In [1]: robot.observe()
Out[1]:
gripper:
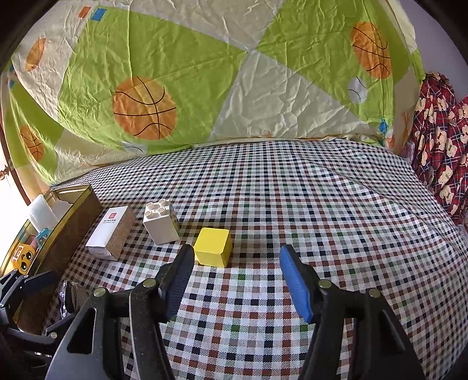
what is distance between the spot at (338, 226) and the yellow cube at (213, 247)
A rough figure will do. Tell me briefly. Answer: ~6 inches
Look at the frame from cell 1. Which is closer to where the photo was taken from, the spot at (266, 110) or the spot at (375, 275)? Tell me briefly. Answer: I'd say the spot at (375, 275).
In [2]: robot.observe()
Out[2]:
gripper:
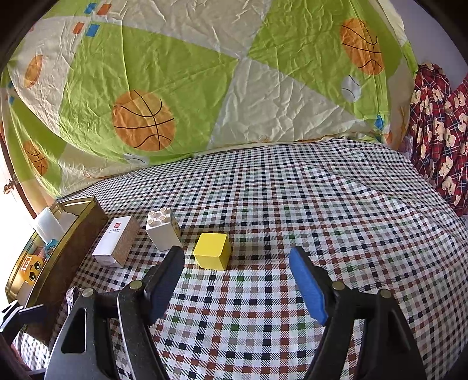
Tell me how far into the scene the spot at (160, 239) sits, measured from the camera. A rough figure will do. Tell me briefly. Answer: Its depth is about 7 inches.
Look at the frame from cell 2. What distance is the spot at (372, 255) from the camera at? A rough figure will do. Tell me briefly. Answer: The camera is 6 inches from the spot at (372, 255).
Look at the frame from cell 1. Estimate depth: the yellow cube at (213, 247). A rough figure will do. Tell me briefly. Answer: Maybe 6 inches.
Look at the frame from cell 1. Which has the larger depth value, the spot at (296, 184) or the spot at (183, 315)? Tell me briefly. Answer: The spot at (296, 184) is further.
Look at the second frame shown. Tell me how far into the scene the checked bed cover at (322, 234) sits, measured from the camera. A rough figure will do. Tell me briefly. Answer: 7 inches.
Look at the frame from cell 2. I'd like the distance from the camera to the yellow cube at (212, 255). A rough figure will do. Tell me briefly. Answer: Maybe 6 inches.
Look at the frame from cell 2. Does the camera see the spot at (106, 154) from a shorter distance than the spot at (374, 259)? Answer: No
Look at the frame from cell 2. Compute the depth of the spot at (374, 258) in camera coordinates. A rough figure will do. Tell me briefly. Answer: Its depth is about 5 inches.
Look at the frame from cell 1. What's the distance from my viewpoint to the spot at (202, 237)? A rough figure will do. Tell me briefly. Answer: Roughly 6 inches from the viewpoint.
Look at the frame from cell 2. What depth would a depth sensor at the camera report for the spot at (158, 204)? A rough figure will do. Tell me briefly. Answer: Roughly 11 inches.
